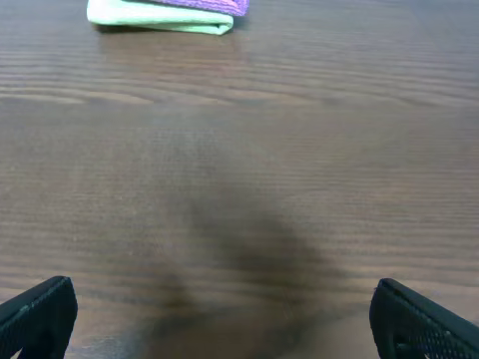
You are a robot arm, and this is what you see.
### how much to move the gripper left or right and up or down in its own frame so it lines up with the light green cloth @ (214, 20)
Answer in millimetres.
left: 7 mm, up: 74 mm

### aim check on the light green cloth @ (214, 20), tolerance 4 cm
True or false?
false

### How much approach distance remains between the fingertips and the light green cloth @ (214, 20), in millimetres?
about 321 mm

